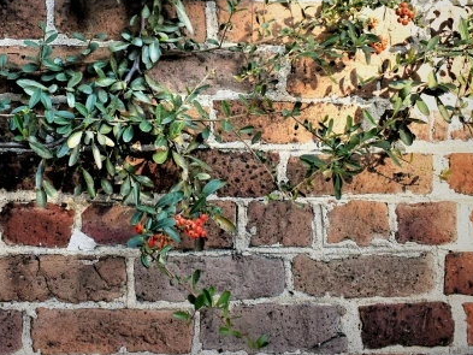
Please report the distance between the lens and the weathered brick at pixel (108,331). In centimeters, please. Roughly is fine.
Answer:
Approximately 104 cm.
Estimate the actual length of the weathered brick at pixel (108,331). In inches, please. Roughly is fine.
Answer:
It measures roughly 8 in.
